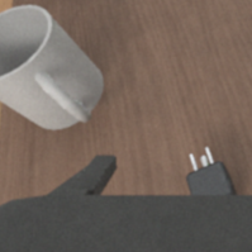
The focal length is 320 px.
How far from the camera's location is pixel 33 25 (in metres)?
0.327

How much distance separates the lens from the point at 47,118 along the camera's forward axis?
1.064 ft

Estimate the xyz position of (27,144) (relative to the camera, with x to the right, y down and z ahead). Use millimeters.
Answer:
(-87, 15, 351)

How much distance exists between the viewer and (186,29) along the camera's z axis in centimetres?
33.1

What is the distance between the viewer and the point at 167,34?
1.113 ft

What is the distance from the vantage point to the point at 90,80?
0.324 meters

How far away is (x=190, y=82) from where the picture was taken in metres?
0.300

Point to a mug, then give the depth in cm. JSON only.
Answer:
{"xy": [22, 86], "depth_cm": 28.3}

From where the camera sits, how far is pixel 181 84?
0.997 feet

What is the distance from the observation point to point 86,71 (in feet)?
1.047

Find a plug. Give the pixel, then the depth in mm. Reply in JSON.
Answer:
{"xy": [210, 179], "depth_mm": 218}
